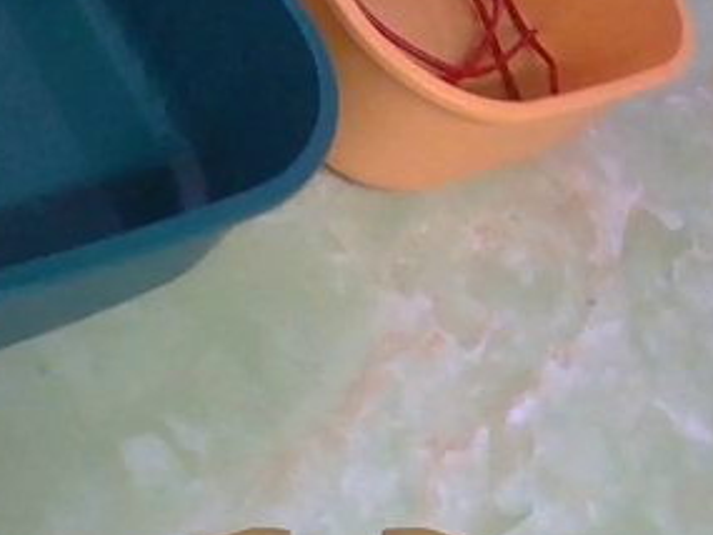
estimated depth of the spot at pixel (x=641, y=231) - 0.393 m
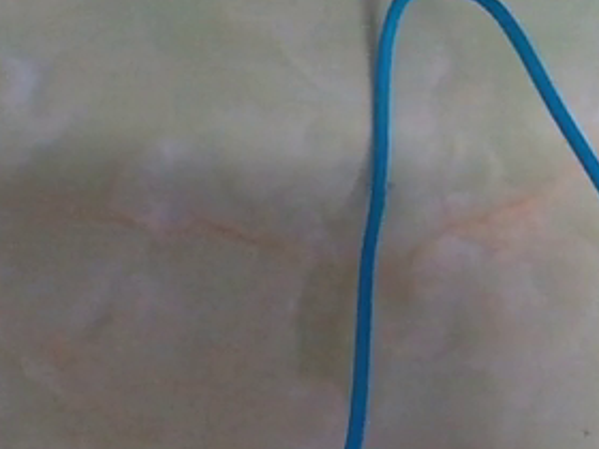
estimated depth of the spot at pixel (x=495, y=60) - 0.120 m
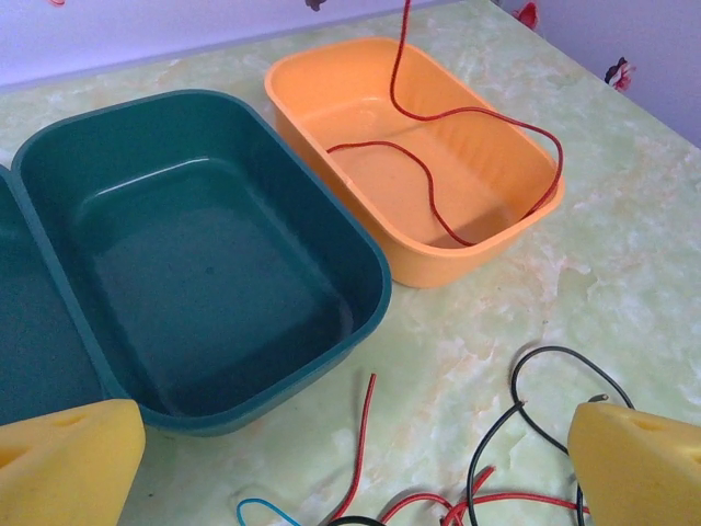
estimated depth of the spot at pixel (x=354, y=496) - 0.246 m
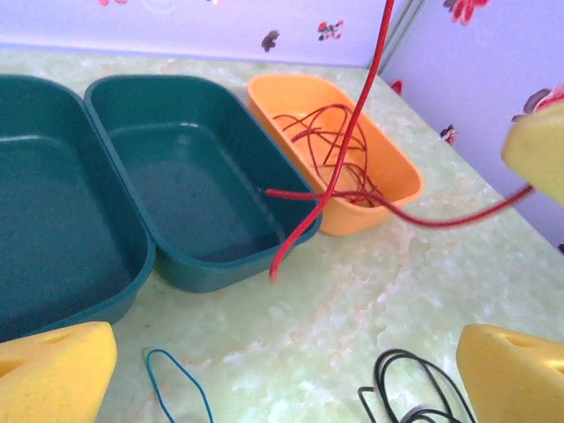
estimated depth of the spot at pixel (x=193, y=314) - 0.292 m
